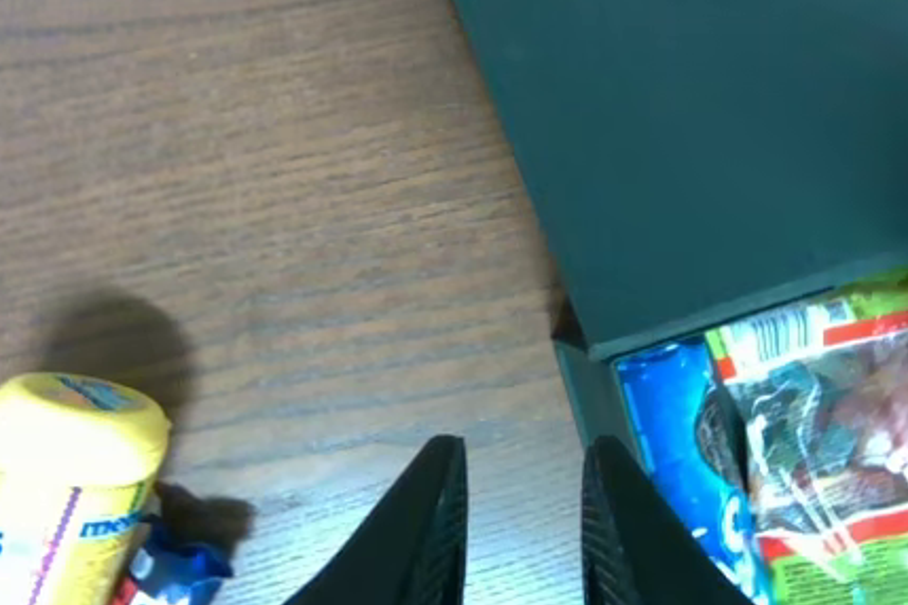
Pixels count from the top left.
Fingertips: closer than 4 inches to the green packet?
Answer: no
Left/right offset of the lid at (70, 428) with respect to the end effector? Roughly is fine.
Answer: Estimate: 5 inches to the left.
How far in front of the end effector tip, along its axis, is the lid at (70, 428)? Roughly is fine.
Answer: Close to 4 inches.
